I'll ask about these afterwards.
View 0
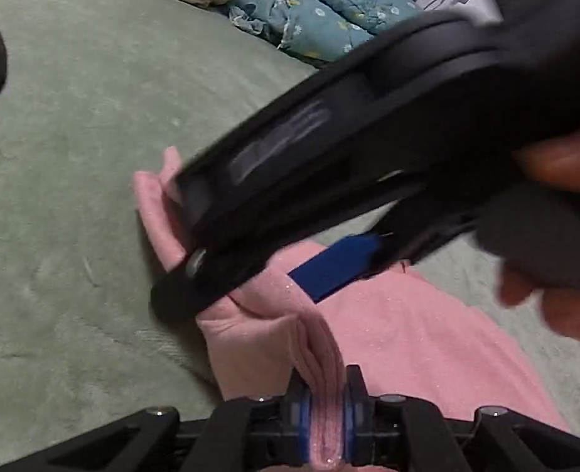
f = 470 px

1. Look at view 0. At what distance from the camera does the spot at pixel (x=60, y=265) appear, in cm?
The spot at pixel (x=60, y=265) sits about 26.4 cm away.
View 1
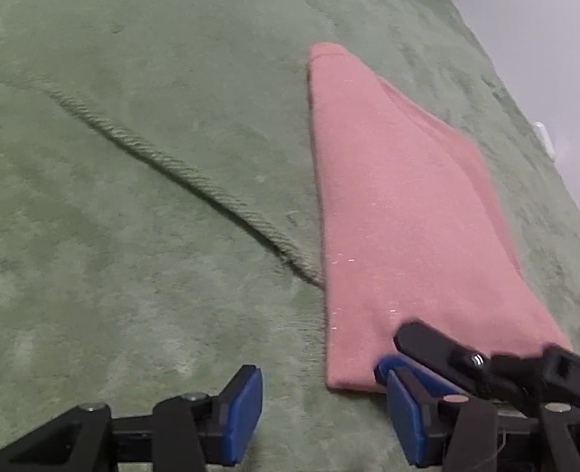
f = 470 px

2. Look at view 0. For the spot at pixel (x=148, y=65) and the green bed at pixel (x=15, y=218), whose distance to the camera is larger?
I'd go with the spot at pixel (x=148, y=65).
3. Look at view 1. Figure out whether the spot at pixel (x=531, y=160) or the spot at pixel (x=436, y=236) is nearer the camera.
The spot at pixel (x=436, y=236) is in front.
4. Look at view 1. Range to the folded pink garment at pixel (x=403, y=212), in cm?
Close to 30.9 cm.
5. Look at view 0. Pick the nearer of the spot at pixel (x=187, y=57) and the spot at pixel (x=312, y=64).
The closer one is the spot at pixel (x=187, y=57).
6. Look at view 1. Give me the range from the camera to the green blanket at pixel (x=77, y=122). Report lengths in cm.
I'd say 23.7 cm.
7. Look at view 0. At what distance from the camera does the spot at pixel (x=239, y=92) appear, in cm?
The spot at pixel (x=239, y=92) sits about 68.5 cm away.
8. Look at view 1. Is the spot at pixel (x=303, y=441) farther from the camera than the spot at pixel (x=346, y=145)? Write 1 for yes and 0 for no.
0
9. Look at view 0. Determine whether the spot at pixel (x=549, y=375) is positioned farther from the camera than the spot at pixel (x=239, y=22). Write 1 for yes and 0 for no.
0
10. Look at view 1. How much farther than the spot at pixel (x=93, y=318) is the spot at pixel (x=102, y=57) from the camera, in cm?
Estimated 8.3 cm.
